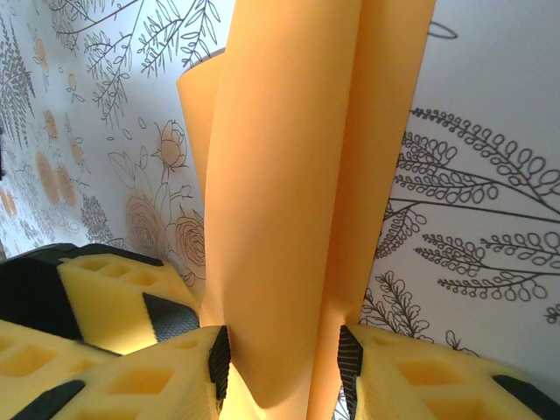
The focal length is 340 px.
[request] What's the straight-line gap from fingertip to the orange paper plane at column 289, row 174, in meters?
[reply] 0.046 meters
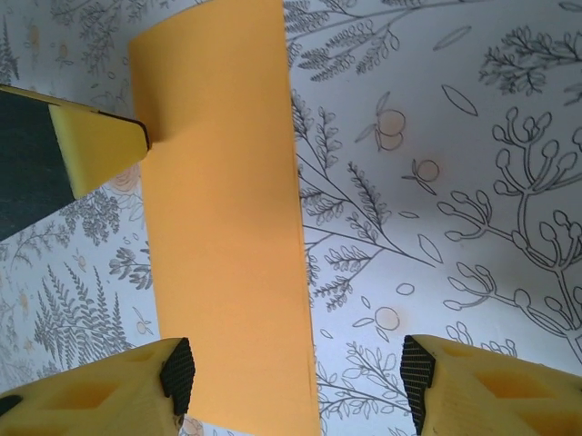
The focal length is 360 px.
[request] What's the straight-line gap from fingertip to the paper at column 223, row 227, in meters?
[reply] 0.086 meters
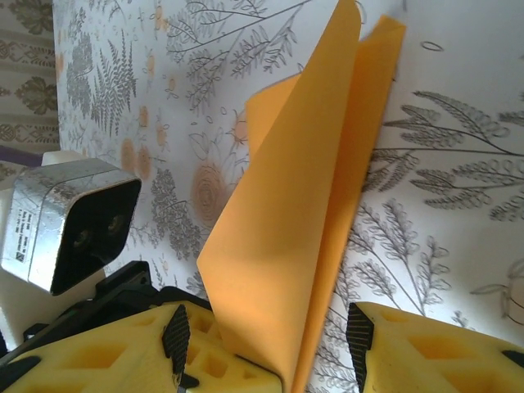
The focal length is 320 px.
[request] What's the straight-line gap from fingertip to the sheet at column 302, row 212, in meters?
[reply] 0.035 meters
